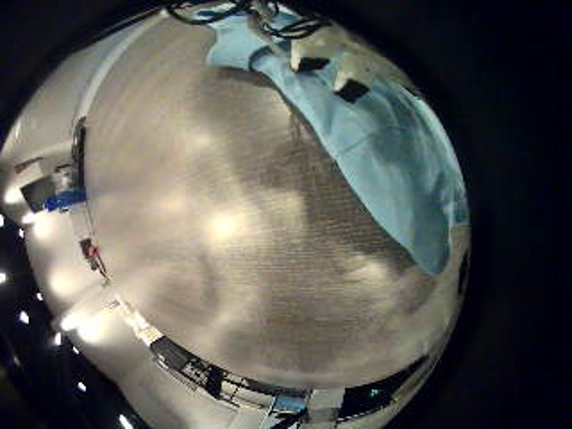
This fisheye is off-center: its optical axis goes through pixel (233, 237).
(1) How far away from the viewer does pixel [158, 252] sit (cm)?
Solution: 16.1 centimeters
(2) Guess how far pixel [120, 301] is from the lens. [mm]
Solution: 2296 millimeters
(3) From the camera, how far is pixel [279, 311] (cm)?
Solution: 10.2 centimeters
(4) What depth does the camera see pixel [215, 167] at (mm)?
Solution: 86 millimeters
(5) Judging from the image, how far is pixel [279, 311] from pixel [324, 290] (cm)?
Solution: 4.3 centimeters
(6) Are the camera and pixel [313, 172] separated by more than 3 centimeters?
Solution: Yes
